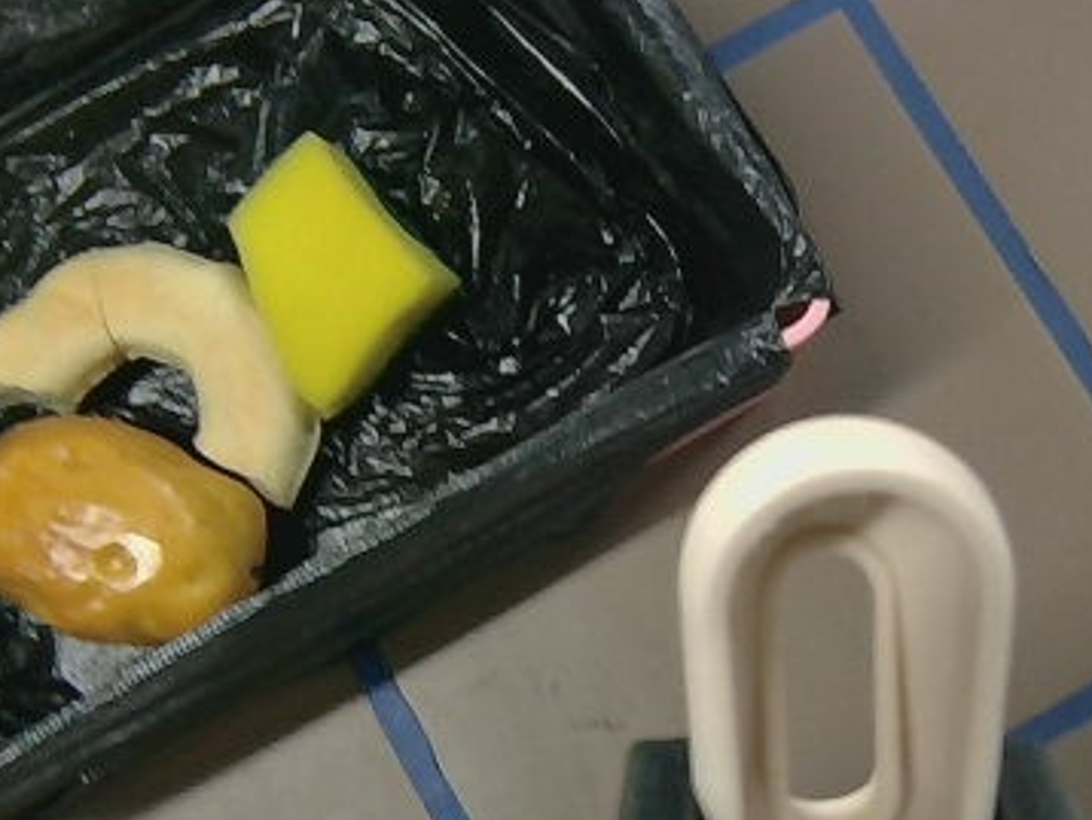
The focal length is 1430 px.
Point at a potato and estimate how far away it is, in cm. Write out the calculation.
Location: (83, 519)
Opposite edges: (53, 622), (157, 440)
Span in the image = √((157 - 53)² + (622 - 440)²) = 210 px
Real span ≈ 5.8 cm
Depth = focal length × real span / span in the image = 1430 × 5.8 / 210 = 39.5 cm
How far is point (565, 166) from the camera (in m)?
0.44
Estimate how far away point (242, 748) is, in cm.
43.5
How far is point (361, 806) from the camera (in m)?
0.43
